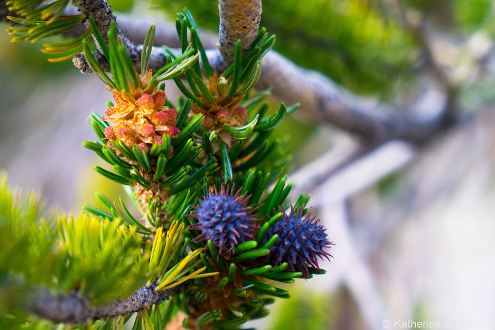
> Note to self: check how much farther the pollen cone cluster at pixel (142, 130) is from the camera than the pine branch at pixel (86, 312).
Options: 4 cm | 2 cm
2 cm
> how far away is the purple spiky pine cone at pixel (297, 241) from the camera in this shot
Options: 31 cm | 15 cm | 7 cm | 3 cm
15 cm
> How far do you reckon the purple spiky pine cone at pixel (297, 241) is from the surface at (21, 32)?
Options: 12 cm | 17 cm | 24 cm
12 cm
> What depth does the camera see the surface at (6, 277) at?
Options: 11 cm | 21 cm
11 cm
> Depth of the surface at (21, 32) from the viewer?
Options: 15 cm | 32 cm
15 cm
